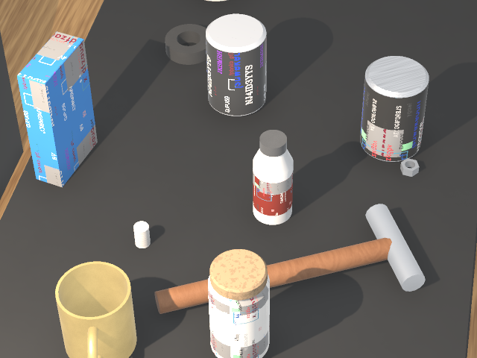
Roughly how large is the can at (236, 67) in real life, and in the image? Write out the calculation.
True span ≈ 12.6 cm
Opposite edges: (236, 14), (236, 115)
Span in pixels = 115 - 14 = 101 px
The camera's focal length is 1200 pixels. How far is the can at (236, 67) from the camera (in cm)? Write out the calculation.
Depth = focal length × true span / span in pixels = 1200 × 12.6 / 101 = 149.7 cm
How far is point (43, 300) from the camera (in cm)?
129.5
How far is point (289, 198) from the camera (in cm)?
135.3
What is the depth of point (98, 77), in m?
1.56
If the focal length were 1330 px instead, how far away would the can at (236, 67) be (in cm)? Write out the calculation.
Depth = focal length × true span / span in pixels = 1330 × 12.6 / 101 = 165.9 cm
